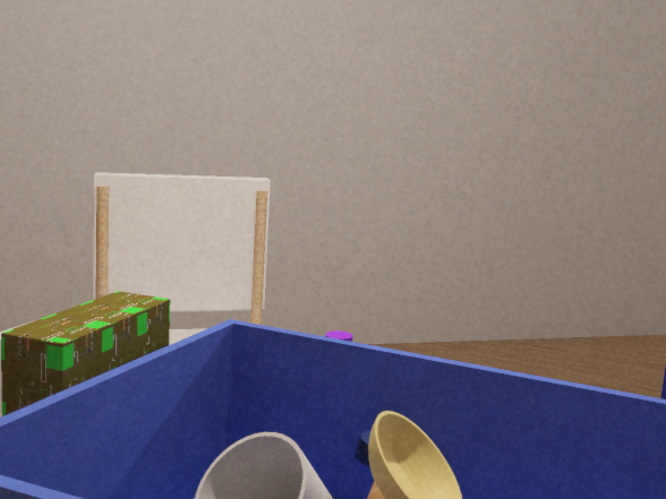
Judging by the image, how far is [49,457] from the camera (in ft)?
2.220

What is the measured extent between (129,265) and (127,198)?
0.163 metres

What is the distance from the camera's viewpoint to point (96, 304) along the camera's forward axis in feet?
2.689

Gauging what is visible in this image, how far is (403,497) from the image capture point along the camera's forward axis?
609 mm

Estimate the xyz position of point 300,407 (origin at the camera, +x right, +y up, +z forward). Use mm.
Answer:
(-33, -162, 896)

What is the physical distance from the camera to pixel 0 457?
24.76 inches

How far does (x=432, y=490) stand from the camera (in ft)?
2.230

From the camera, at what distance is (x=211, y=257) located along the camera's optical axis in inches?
86.41

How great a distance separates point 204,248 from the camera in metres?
2.185

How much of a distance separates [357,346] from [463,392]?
11.4cm

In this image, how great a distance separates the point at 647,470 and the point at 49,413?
50.5 cm

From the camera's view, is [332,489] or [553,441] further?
[332,489]

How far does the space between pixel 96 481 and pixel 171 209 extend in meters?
1.451

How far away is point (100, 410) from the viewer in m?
0.726

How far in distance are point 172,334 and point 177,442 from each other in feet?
4.458

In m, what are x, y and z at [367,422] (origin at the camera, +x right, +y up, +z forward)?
(0.034, -0.172, 0.867)

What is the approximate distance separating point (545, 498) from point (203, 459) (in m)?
0.341

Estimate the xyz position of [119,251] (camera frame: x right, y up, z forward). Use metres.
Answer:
(-0.513, -0.006, 2.129)

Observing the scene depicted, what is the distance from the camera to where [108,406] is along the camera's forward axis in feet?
2.413
